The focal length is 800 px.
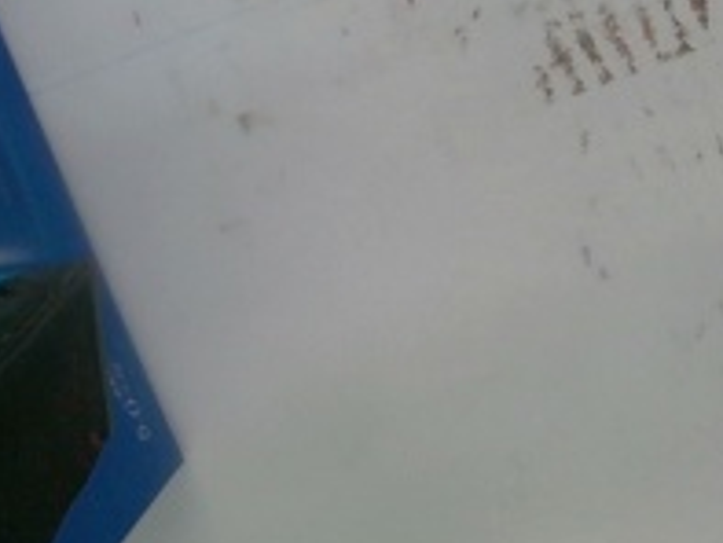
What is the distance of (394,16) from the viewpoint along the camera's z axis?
305 mm

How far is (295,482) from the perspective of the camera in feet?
1.069

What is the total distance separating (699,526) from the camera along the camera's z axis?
0.328 m

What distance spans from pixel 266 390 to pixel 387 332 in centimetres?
5.4

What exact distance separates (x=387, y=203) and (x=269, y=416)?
9.8cm

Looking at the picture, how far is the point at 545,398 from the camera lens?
1.056ft

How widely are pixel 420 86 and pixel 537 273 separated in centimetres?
8.7

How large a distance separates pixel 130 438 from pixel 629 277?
198 mm

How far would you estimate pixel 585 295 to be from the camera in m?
0.317

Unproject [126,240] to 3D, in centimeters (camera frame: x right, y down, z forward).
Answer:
(-9.3, -1.2, 31.4)

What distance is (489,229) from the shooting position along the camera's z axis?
31.4 cm

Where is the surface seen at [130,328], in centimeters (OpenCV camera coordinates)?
(-9.3, 2.3, 31.8)

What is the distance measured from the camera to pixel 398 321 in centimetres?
31.8

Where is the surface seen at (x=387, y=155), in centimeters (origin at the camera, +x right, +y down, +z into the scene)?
(1.0, -4.5, 31.1)

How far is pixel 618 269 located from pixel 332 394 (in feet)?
0.406

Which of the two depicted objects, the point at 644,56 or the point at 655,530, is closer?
the point at 644,56

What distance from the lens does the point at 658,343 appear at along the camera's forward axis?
31.9 centimetres

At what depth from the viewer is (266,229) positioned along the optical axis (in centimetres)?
31.4

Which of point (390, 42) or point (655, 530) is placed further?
point (655, 530)

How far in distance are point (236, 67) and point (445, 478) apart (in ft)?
0.603
